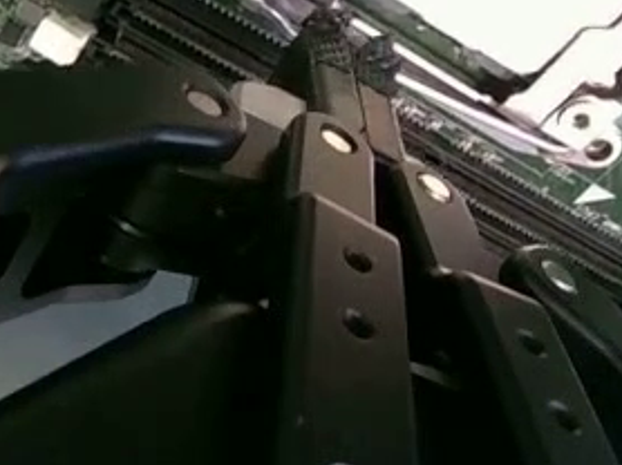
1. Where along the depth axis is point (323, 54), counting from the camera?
Roughly 14.5cm.
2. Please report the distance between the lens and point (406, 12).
Roughly 16.1cm.
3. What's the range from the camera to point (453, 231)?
Roughly 11.9cm.
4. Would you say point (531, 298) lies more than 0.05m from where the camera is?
Yes.
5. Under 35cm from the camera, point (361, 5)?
Yes.
